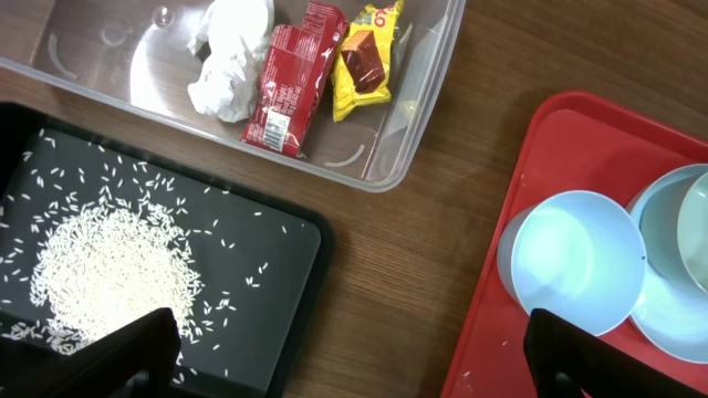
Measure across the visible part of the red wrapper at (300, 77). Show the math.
True span ≈ 4.6 cm
Opposite edges: (264, 64), (323, 86)
Span in pixels = √((323 − 264)² + (86 − 64)²) = 63 px
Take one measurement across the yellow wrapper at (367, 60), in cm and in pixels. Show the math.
True span ≈ 4.1 cm
Opposite edges: (338, 56), (389, 63)
Span in pixels = √((389 − 338)² + (63 − 56)²) = 51 px
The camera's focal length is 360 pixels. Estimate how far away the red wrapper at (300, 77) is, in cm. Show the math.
Distance from the camera = focal length × true span ÷ span in pixels = 360 × 4.6 ÷ 63 = 26.3 cm
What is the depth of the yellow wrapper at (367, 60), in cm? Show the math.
Distance from the camera = focal length × true span ÷ span in pixels = 360 × 4.1 ÷ 51 = 28.9 cm
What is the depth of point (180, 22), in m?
0.300
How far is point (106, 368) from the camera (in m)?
0.069
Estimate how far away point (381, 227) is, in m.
0.316
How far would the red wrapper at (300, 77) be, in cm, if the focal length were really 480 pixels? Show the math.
Distance from the camera = focal length × true span ÷ span in pixels = 480 × 4.6 ÷ 63 = 35.0 cm
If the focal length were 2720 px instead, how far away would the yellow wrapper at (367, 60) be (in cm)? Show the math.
Distance from the camera = focal length × true span ÷ span in pixels = 2720 × 4.1 ÷ 51 = 218.7 cm
